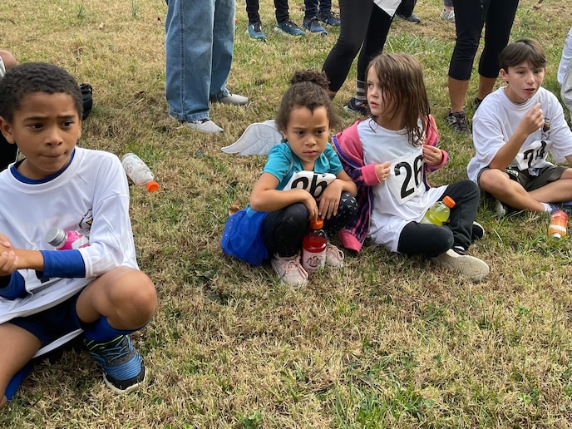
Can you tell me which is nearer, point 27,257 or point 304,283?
point 27,257

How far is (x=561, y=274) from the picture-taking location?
2.81 metres

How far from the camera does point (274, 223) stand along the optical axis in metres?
2.67

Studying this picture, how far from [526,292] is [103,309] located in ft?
5.66

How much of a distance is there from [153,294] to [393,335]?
93 centimetres

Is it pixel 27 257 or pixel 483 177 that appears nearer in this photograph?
pixel 27 257

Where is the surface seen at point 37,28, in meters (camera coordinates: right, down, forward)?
(-2.26, -1.71, 5.97)

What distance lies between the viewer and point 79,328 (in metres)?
2.33

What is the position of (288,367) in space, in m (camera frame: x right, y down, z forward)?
(0.01, 0.55, 2.35)

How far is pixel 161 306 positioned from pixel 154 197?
94 cm

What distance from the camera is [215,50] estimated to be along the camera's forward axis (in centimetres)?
439

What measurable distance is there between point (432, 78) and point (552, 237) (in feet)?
7.95

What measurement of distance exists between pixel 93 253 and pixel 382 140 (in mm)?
1433

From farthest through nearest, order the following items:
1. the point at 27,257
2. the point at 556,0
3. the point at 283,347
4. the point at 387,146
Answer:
the point at 556,0, the point at 387,146, the point at 283,347, the point at 27,257

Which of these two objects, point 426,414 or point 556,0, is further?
point 556,0

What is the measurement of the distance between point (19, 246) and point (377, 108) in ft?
5.22

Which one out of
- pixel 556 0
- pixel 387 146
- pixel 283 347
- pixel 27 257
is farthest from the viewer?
pixel 556 0

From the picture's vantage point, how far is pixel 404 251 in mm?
2890

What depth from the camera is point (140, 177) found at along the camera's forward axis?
11.8 ft

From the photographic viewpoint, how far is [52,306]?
7.45 ft

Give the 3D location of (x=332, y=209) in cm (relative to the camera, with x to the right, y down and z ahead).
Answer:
(20, -2, 273)

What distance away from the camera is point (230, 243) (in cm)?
290

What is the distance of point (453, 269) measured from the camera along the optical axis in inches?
112
